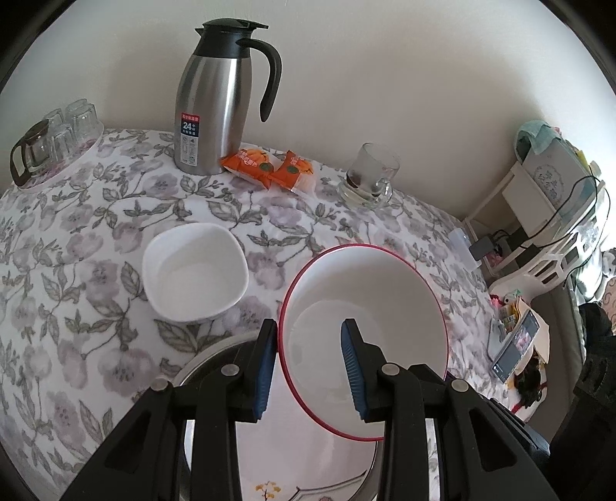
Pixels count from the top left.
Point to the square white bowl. (194, 271)
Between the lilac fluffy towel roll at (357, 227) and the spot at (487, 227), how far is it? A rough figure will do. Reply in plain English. I don't see a lilac fluffy towel roll.
